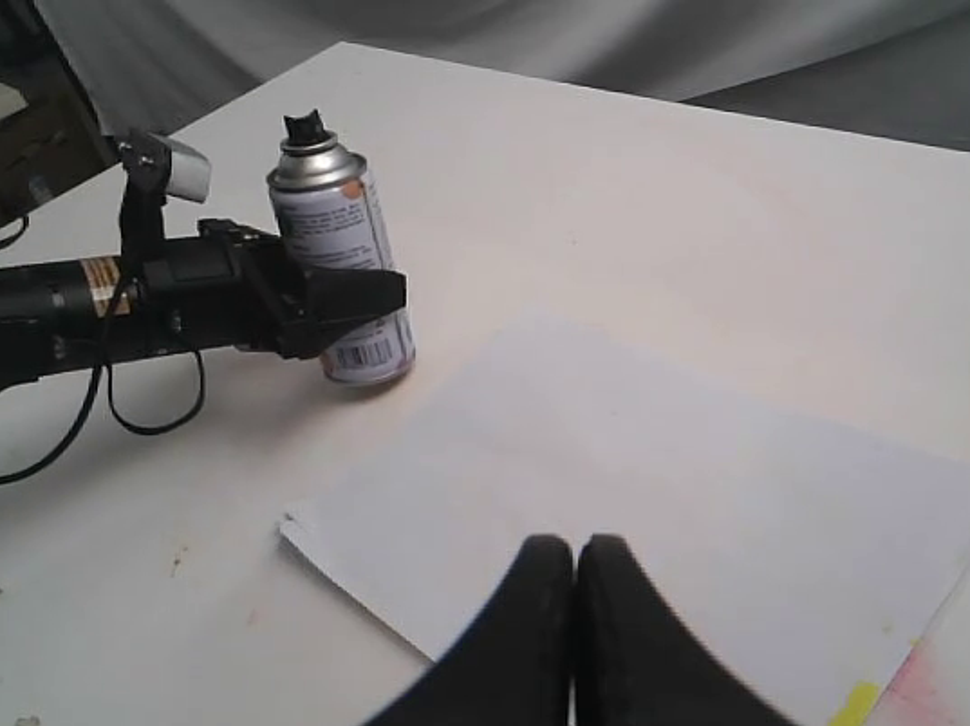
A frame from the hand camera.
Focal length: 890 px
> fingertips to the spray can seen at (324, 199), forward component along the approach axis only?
0.391 m.
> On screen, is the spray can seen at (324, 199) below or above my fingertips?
Above.
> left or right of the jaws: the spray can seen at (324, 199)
Left.
